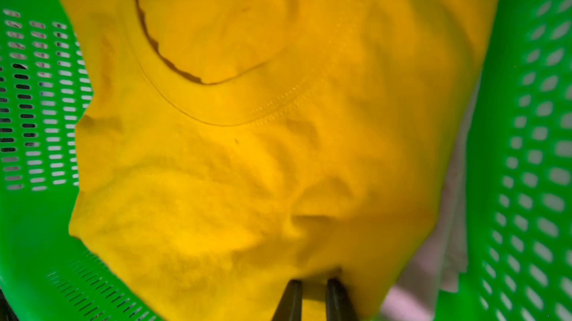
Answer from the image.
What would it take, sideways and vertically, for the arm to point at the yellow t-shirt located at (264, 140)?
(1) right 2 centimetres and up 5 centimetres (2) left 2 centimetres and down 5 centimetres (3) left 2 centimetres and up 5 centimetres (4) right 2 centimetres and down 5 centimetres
3

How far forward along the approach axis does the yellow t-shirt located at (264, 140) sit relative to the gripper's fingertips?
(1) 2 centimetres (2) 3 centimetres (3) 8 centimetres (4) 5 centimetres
2

